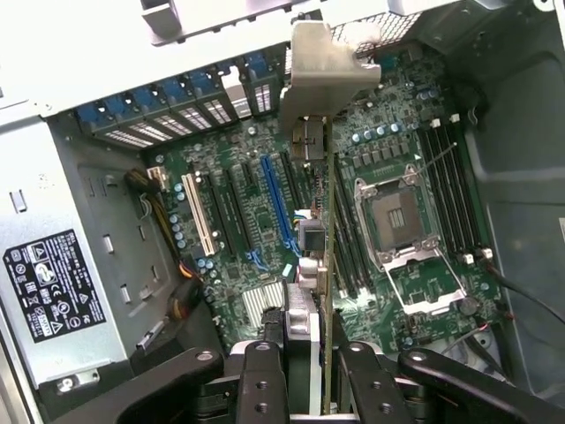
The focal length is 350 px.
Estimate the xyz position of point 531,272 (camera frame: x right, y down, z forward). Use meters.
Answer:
(0.232, 0.052, 0.320)

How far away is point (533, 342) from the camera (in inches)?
13.61

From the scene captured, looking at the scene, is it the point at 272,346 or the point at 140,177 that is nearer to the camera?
the point at 272,346

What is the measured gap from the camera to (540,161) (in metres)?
0.270

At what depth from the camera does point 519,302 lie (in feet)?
1.151

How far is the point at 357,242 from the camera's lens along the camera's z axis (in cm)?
36.5

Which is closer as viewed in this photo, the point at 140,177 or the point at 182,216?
the point at 140,177

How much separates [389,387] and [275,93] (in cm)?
26.1

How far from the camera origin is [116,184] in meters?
0.288

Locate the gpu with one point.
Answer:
(323,221)

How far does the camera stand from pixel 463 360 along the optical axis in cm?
39.4

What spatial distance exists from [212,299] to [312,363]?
266 mm

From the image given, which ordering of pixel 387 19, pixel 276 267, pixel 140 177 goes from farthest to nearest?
1. pixel 276 267
2. pixel 140 177
3. pixel 387 19

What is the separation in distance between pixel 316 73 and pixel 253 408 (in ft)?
0.276

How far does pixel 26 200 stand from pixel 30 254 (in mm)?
35

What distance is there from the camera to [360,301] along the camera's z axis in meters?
0.371

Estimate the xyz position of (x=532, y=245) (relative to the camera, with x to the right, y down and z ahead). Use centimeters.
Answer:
(22.4, 2.6, 30.7)

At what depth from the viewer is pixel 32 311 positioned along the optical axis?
223 mm

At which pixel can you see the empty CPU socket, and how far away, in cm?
(404,212), 36.3 cm

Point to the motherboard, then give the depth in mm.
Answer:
(238, 202), 358 mm

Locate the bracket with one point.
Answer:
(328,67)
